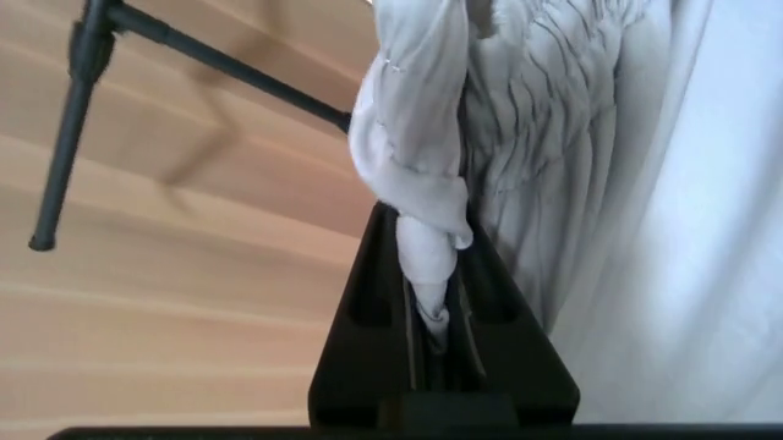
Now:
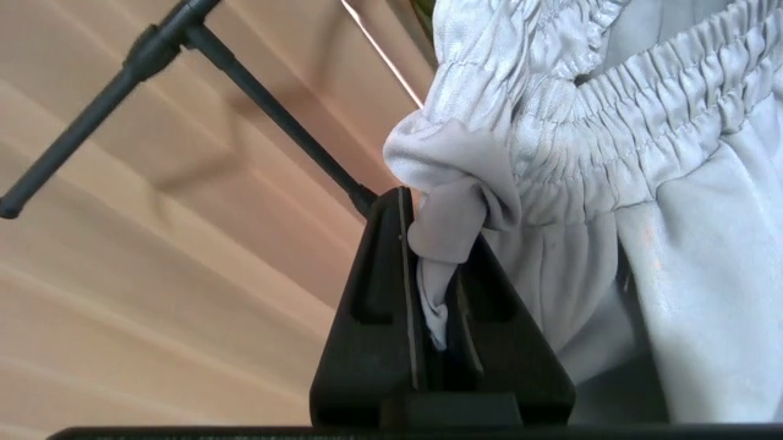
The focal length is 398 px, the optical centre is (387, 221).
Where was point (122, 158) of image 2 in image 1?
[124, 166]
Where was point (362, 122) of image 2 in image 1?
[334, 50]
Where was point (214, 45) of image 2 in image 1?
[143, 20]
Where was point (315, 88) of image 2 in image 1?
[275, 33]
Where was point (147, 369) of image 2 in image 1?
[231, 344]
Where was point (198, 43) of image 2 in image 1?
[127, 24]
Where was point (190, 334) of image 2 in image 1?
[254, 304]
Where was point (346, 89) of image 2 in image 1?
[305, 21]
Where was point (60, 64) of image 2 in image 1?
[23, 95]
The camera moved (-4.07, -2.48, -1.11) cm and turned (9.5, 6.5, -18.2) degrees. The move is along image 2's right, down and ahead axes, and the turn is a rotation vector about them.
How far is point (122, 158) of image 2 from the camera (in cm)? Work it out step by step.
Same point in image 1: (124, 166)
Lens distortion: small
Without the rotation = (124, 166) rotated by (-9.5, -6.5, 18.2) degrees = (85, 139)
Shift in x = 85 - 122 = -37 px
Pixels from centre = 85 - 387 = -302 px
Depth = (focal length * move right - pixels from centre * move ahead) / shift = (398 * (-4.07) - (-302) * (-1.11)) / (-37) = (-1619.86 - 335.22) / (-37) = -1955.08 / (-37) = 52.8 cm
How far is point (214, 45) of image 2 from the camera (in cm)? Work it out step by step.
Same point in image 1: (143, 20)
Lens distortion: small
Without the rotation = (143, 20) rotated by (-9.5, -6.5, 18.2) degrees = (167, 16)
Shift in x = 167 - 214 = -47 px
Pixels from centre = 167 - 387 = -220 px
Depth = (focal length * move right - pixels from centre * move ahead) / shift = (398 * (-4.07) - (-220) * (-1.11)) / (-47) = (-1619.86 - 244.2) / (-47) = -1864.06 / (-47) = 39.7 cm
